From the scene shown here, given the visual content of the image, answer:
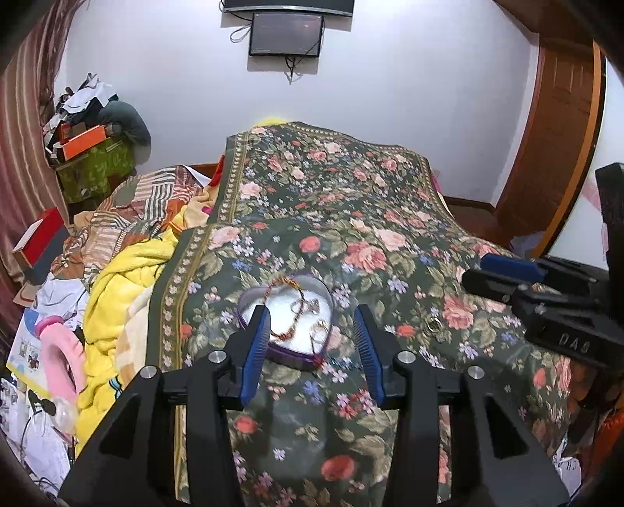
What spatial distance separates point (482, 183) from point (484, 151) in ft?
1.099

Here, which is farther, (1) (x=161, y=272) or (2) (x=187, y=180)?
(2) (x=187, y=180)

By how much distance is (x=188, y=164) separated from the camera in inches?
55.03

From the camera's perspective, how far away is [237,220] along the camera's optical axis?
483 millimetres

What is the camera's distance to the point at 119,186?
0.787 metres

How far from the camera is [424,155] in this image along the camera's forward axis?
157.4cm

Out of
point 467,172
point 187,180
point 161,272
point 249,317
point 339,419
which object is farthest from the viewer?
point 467,172

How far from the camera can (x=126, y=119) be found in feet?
3.019

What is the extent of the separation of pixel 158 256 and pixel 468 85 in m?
2.053

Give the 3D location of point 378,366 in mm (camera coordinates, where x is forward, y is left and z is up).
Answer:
(76, -23, -40)

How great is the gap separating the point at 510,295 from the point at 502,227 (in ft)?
7.698

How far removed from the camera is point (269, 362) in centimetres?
21.6

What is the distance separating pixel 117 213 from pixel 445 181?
7.132 feet

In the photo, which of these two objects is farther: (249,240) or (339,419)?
(249,240)

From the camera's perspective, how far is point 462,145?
4.975 ft

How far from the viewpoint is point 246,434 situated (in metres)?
0.157

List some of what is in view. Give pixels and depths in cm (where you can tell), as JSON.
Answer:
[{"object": "single small ring", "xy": [433, 323]}, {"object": "striped quilt", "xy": [155, 202], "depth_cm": 74.1}, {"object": "yellow blanket", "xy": [117, 293], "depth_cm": 28.7}, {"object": "heart-shaped purple jewelry box", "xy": [287, 317], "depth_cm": 23.2}, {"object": "dark green floral bedcover", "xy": [351, 218], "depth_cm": 38.3}, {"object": "dark monitor", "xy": [287, 36]}]

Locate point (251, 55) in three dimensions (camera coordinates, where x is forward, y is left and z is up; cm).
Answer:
(96.9, 33.8, 108.6)
